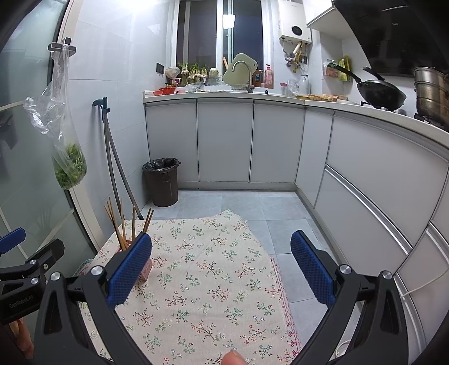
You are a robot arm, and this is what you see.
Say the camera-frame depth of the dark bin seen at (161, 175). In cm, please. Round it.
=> ~110 centimetres.
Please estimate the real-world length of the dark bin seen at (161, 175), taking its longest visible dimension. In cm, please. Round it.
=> ~37 centimetres.
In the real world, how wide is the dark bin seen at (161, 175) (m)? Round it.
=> ~0.22 metres.
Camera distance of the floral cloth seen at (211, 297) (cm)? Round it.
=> ~39 centimetres.
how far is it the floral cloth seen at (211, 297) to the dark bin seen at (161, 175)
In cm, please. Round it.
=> ~88 centimetres.
